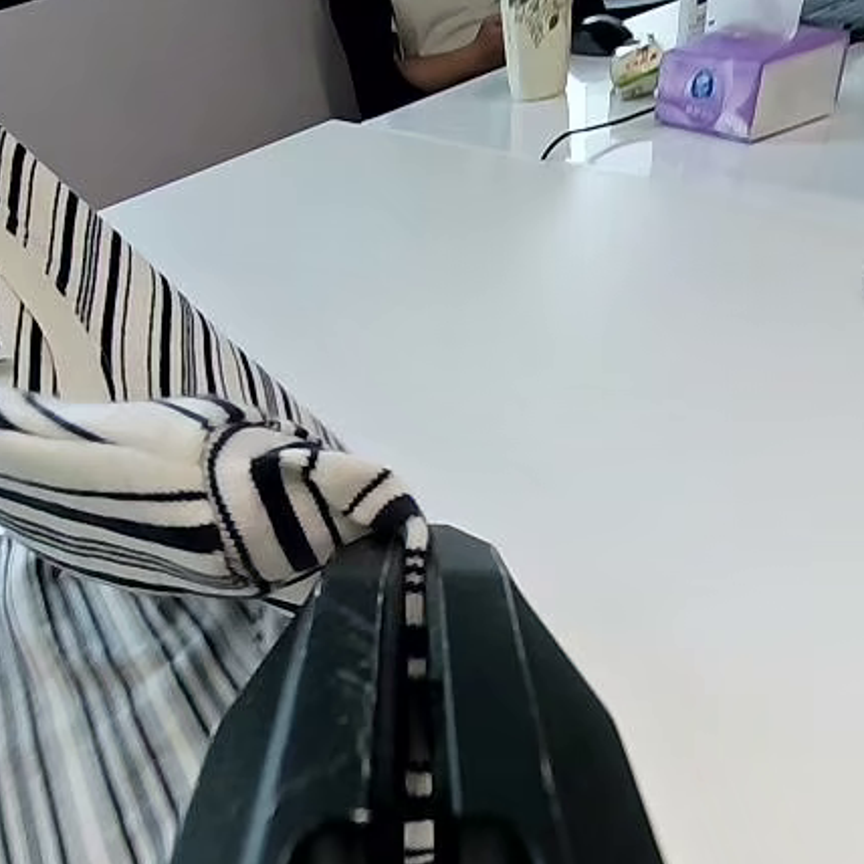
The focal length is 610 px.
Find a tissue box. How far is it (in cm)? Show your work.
Position in the image: (737, 85)
Opposite edges: (749, 34), (756, 139)
Apparent span = sqrt((756 - 749)**2 + (139 - 34)**2) = 105 px
Physical span ~ 9.4 cm
Depth = focal length * physical span / apparent span = 610 * 9.4 / 105 = 54.6 cm
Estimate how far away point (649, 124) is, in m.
0.647
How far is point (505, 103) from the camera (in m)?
0.799
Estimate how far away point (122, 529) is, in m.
0.099
